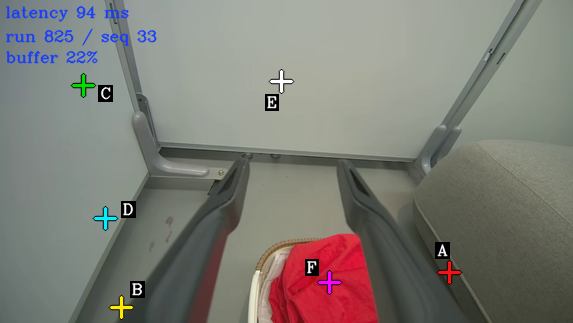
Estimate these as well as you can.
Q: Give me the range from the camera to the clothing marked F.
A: 343 millimetres.
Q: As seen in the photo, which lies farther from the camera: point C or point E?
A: Point E.
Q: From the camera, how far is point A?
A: 480 millimetres.
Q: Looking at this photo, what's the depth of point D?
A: 401 millimetres.
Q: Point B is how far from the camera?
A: 404 millimetres.
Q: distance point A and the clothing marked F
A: 342 millimetres.
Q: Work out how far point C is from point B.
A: 415 millimetres.
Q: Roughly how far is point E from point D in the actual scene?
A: 504 millimetres.
